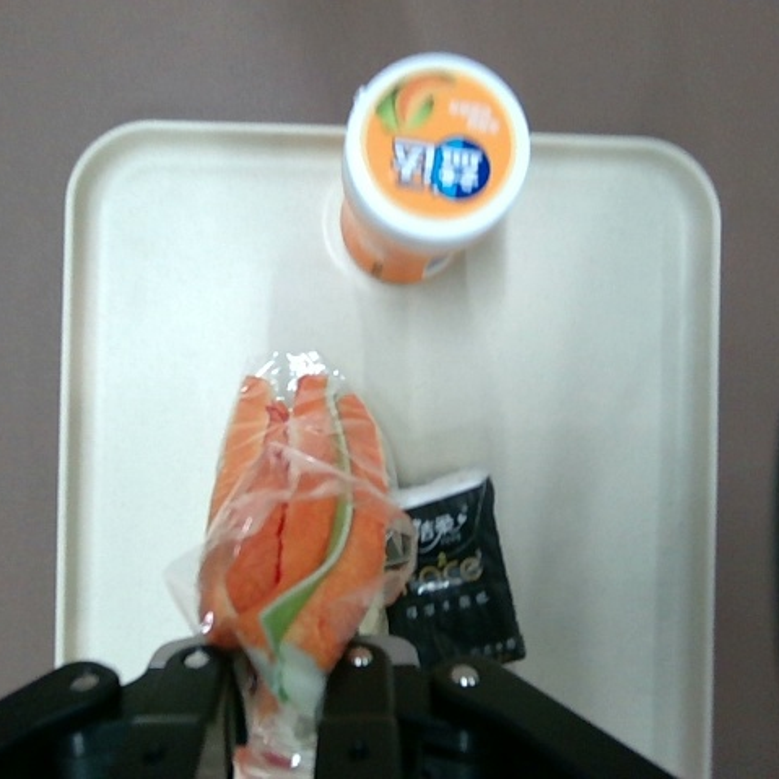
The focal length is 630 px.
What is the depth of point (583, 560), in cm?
26.1
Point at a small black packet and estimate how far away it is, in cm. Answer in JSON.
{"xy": [454, 607], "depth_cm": 22.9}
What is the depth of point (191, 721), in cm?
8.8
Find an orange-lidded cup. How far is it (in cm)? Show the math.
Location: (436, 135)
Edges: (343, 166), (525, 171)
Span in pixels = √((525 − 343)² + (171 − 166)²) = 182 px
Physical span ≈ 5.2 cm
Depth = focal length × physical span ÷ span in pixels = 630 × 5.2 ÷ 182 = 18.0 cm
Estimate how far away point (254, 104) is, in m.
0.26
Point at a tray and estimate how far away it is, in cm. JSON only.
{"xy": [552, 363], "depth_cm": 26.1}
